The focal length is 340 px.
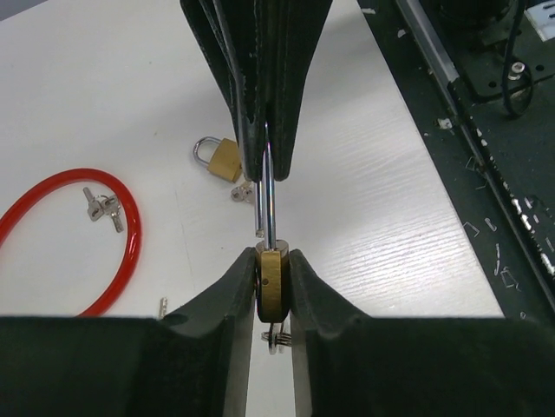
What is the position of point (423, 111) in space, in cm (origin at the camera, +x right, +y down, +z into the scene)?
(14.0, -9.9, 32.6)

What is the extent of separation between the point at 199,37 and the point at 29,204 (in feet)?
1.143

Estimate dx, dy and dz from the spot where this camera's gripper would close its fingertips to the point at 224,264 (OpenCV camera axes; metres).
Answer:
(-0.047, 0.028, 0.160)

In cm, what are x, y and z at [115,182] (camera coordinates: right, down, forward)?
(-16.9, -3.1, 34.6)

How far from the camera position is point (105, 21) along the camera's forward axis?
0.421 metres

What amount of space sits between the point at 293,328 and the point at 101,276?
0.947 feet

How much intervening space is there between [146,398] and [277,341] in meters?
0.096

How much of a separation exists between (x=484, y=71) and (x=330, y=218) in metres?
0.188

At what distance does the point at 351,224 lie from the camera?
0.295 metres

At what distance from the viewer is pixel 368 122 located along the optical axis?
316 mm

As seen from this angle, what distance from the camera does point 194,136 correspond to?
0.350 m

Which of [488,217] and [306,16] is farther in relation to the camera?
[488,217]

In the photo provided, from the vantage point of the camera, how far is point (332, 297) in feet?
0.303

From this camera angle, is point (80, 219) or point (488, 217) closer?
point (488, 217)

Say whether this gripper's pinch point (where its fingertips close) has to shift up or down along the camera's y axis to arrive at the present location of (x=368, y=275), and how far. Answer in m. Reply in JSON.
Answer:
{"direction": "down", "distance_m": 0.034}

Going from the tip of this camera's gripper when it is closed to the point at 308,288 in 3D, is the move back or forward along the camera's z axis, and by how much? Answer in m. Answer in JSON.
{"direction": "back", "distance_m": 0.052}

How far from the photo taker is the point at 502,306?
0.879 feet

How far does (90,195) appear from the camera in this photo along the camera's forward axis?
357 mm

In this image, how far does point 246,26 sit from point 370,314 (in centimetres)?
24.2

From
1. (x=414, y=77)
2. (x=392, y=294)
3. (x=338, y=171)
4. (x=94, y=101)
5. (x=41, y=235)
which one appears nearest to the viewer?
(x=392, y=294)

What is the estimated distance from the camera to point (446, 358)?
0.107 feet

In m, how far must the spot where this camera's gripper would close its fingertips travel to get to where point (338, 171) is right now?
0.180

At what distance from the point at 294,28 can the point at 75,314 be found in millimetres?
345

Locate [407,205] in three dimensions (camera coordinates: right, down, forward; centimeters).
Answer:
(11.0, -0.7, 29.0)

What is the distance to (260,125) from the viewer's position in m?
0.110

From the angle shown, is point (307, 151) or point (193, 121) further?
point (193, 121)

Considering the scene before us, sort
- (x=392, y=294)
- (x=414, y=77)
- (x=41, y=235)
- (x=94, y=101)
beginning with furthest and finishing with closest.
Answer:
1. (x=94, y=101)
2. (x=41, y=235)
3. (x=414, y=77)
4. (x=392, y=294)
